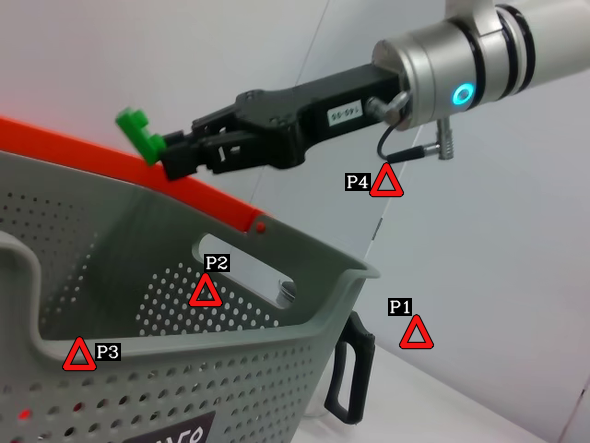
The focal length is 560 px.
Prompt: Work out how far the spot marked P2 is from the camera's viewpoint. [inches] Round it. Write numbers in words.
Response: Nineteen inches.

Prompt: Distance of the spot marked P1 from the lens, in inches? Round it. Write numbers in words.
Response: Thirty-seven inches.

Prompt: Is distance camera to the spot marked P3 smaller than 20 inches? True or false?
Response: True.

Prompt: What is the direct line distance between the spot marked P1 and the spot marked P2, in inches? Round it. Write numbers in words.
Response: Twenty-two inches.

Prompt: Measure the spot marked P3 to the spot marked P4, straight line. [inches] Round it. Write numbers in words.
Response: Thirty-one inches.

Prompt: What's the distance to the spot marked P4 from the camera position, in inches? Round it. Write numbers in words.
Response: Thirty-seven inches.

